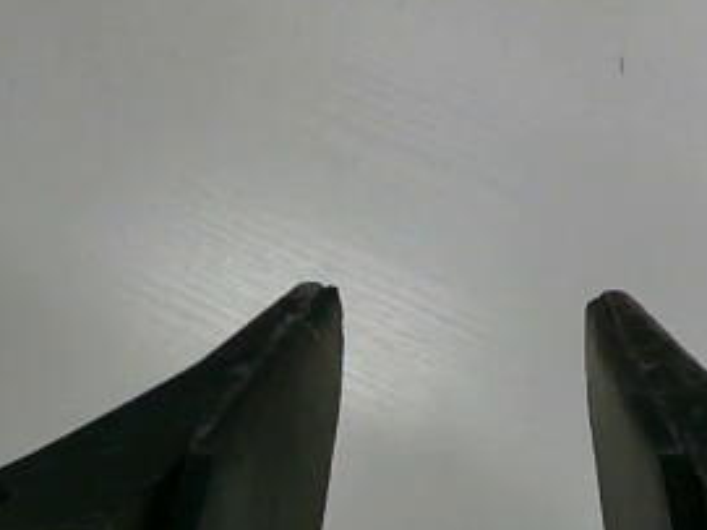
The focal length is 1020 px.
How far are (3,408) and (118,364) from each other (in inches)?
1.45

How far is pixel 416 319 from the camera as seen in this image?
33.9 centimetres

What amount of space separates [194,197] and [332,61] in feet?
0.215

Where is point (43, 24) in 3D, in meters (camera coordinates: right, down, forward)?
(-0.104, -0.082, 0.360)

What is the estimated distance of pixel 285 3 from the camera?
0.357m

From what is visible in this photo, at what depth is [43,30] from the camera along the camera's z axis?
0.360m

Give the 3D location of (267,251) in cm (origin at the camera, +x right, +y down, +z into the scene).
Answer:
(-2.7, -0.5, 34.4)

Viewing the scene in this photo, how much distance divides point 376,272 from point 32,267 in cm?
11.0

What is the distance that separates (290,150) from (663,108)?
0.130m

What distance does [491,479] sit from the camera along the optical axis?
0.330 m

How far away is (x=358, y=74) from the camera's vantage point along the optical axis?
0.352 meters

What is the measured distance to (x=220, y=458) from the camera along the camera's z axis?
9.5 cm

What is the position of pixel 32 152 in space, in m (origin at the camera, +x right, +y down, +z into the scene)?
(-0.104, -0.038, 0.353)

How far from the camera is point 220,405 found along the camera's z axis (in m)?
0.102

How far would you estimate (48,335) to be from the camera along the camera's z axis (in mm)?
343

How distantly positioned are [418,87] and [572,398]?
0.117 meters

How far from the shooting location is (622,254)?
339 millimetres
